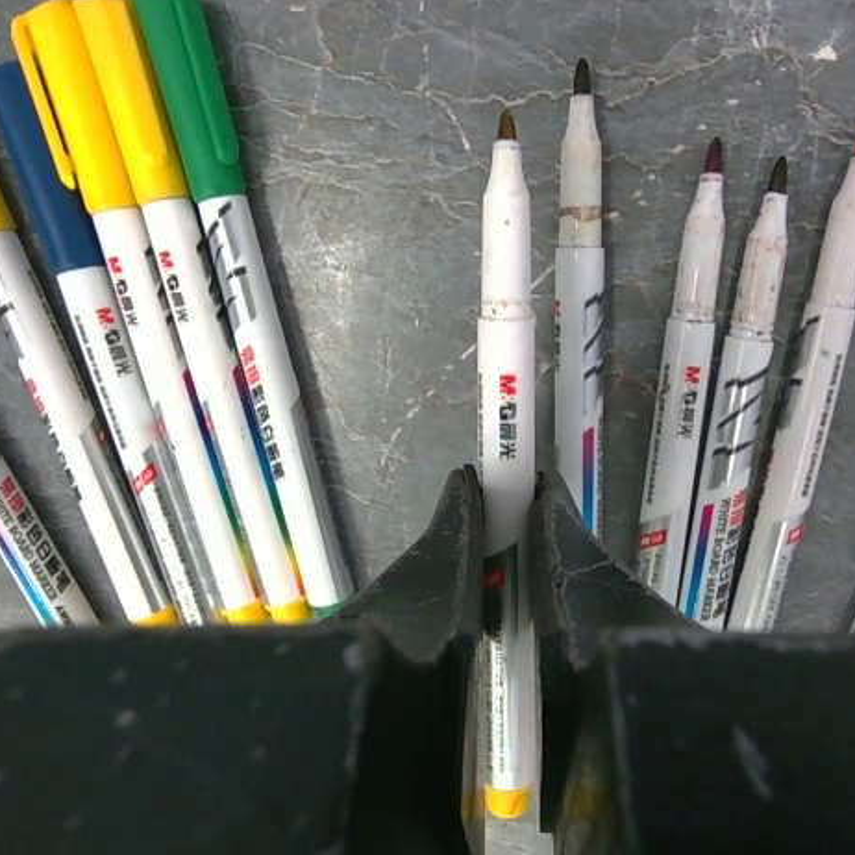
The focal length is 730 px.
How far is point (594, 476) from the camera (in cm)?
15.5
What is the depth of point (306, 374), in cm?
16.3
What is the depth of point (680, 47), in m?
0.143
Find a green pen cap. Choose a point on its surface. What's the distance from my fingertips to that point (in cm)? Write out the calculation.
Where the fingertips would meet: at (512, 495), depth ≈ 14.9 cm
Green pen cap: at (174, 23), depth ≈ 13.8 cm
Ahead = object depth - fingertip depth = 13.8 - 14.9 = -1.1 cm
Right of the fingertips ≈ -6.5 cm
Down from the fingertips ≈ -9.2 cm
Total distance = √(ahead² + right² + down²) = √((-1.1)² + (-6.5)² + (-9.2)²) = 11.3 cm
